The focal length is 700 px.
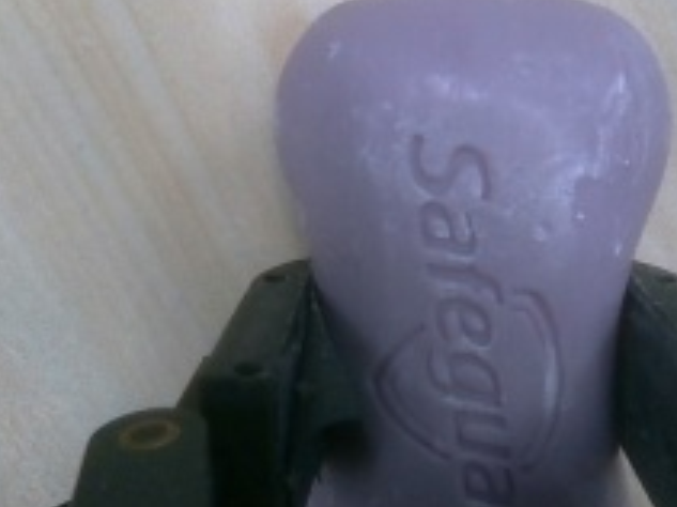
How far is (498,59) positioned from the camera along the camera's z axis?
73 millimetres

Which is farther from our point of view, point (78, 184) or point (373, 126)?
point (78, 184)

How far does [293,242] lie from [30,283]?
4.4cm

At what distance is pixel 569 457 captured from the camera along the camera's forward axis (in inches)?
3.13

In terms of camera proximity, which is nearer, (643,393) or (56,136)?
(643,393)

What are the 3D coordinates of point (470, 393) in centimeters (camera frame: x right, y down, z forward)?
(1.5, 1.6, 7.8)

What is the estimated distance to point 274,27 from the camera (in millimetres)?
114

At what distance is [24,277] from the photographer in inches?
4.69

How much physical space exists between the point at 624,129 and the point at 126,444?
0.059 meters

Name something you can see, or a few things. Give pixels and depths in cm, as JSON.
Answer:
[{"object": "purple soap bar", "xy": [476, 120], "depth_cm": 7.2}]

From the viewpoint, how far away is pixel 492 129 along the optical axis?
7.2 centimetres

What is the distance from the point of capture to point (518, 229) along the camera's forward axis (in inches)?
2.89

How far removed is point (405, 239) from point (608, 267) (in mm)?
24

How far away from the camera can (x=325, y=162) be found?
0.079 metres

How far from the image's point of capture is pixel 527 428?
3.07 inches

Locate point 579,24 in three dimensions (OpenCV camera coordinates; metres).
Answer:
(0.026, -0.025, 0.074)
